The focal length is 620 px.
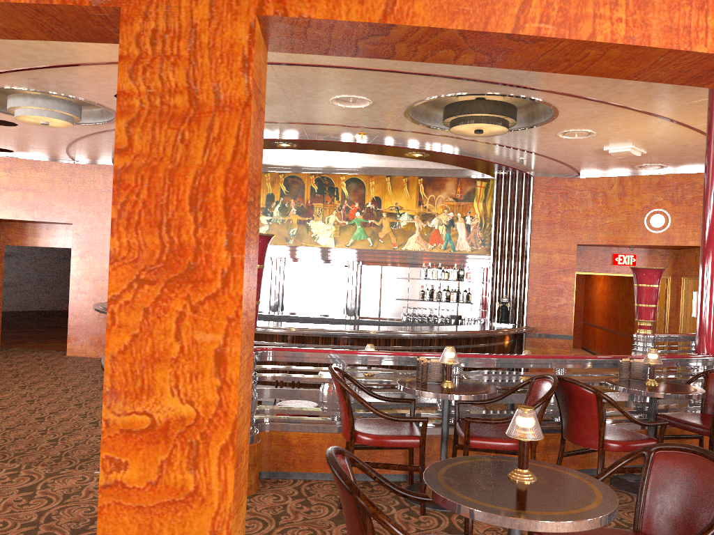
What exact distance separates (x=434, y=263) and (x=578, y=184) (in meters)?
2.74

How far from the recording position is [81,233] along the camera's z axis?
1140cm

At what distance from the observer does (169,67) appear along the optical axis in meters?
1.56

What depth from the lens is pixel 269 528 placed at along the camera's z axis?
3.35 metres

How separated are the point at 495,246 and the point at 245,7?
947 centimetres

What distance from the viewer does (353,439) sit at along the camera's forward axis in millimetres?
3701

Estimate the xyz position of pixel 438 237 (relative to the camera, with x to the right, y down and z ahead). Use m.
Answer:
(1.44, -0.67, 10.88)

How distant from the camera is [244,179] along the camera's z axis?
1.56 meters

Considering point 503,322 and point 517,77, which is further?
point 503,322

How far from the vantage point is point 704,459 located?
2.29 metres

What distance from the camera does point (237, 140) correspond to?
1.56 meters

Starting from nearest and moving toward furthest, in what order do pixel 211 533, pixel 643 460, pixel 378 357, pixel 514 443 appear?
1. pixel 211 533
2. pixel 514 443
3. pixel 378 357
4. pixel 643 460

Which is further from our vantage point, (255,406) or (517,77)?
(517,77)

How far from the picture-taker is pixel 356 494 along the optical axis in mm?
1813

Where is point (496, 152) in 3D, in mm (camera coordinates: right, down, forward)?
(1974, -1759, 8774)

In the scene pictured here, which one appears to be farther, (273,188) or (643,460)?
(273,188)

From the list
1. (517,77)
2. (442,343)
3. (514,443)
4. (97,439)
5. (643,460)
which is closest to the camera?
(514,443)

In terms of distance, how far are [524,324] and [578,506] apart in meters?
8.72

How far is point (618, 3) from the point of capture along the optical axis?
163 centimetres

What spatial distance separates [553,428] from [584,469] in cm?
41

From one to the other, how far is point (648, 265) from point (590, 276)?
5835mm

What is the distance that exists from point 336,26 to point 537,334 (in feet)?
31.0

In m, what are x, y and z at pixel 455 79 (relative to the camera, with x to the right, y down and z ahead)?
(0.90, -1.79, 5.63)
